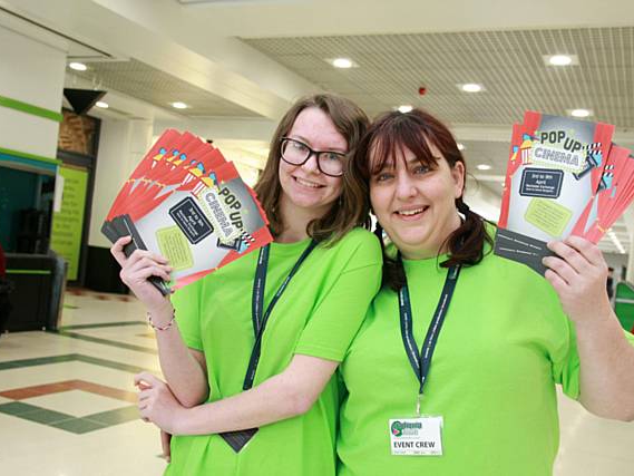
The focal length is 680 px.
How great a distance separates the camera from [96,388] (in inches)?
232

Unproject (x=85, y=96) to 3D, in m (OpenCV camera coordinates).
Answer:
(-3.40, -2.08, 10.03)

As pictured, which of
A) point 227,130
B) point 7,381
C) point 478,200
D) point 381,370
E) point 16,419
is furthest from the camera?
point 478,200

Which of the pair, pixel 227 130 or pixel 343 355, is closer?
pixel 343 355

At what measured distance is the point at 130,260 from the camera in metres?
1.35

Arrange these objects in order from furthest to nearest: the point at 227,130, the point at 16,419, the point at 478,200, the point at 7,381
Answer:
1. the point at 478,200
2. the point at 227,130
3. the point at 7,381
4. the point at 16,419

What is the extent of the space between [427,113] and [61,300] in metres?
8.48

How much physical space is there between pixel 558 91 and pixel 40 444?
7.80 m

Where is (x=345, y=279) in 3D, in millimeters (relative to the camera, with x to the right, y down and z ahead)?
(59, 84, 1391)

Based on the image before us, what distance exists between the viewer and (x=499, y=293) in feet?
4.47

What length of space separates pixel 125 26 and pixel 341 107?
657 cm

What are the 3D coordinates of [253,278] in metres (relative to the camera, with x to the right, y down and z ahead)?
(-0.14, 0.09, 1.51)

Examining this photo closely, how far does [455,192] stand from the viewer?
58.9 inches

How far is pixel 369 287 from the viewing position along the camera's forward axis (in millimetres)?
1423

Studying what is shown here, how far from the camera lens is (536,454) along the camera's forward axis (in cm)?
132

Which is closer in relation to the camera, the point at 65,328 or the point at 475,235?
the point at 475,235

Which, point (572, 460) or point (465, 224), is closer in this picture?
point (465, 224)

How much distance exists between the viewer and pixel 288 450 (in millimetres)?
1384

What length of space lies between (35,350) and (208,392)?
6.60m

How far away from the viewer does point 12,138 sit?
8.40 m

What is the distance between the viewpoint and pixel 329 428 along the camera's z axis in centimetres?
145

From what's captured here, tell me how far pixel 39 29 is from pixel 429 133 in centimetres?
806

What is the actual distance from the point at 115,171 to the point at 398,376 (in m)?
14.5
